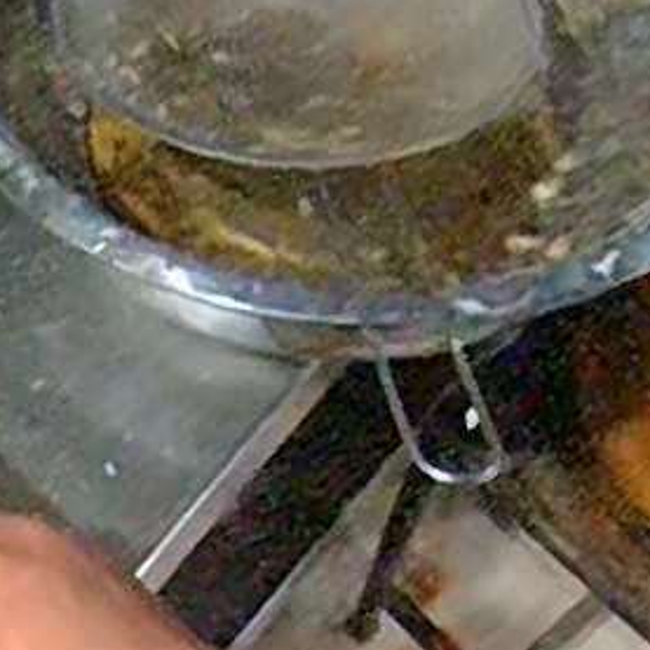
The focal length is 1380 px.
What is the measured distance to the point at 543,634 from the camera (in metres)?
1.255

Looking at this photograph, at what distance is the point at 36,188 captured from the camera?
1.570ft

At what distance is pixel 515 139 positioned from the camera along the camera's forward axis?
0.623 m

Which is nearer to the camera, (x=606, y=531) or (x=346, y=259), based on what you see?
(x=346, y=259)

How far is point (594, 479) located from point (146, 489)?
0.401 m

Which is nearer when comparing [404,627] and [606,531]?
[606,531]

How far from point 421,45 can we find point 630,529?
396mm

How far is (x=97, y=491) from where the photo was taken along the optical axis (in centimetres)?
56.4

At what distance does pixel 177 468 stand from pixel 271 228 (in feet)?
0.369

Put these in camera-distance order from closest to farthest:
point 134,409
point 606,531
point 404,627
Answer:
point 134,409, point 606,531, point 404,627

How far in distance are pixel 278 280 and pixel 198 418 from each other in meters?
0.075

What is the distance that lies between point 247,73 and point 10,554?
328 mm

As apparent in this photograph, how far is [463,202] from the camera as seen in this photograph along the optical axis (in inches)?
24.02

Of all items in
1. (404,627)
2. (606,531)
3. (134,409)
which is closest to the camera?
(134,409)

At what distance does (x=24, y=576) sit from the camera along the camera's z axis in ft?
1.163

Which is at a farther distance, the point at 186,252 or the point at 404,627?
the point at 404,627

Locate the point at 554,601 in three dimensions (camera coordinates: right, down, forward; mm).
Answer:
(200, 244, 1236)

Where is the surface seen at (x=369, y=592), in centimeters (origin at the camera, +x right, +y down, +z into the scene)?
(4.1, 24.8, 128.5)

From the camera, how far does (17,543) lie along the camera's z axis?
360mm

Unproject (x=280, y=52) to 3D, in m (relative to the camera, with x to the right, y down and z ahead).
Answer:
(-0.021, -0.124, 0.637)

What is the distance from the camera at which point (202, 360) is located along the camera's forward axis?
562mm

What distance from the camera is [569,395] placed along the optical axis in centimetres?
85.2

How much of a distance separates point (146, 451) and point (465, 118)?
19.7 centimetres
